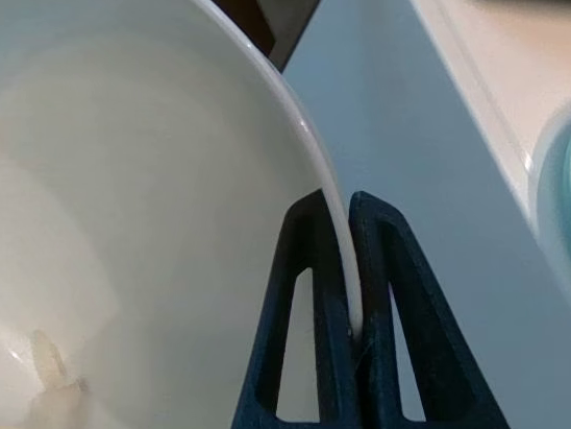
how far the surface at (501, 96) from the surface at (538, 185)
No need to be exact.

about 6cm

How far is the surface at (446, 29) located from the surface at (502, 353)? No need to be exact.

about 20cm

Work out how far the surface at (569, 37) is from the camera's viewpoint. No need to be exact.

about 45cm

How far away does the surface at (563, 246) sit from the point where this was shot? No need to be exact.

about 37cm

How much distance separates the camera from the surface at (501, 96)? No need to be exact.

about 41cm

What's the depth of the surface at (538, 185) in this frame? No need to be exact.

about 39cm

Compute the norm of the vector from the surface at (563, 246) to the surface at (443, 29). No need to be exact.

about 15cm

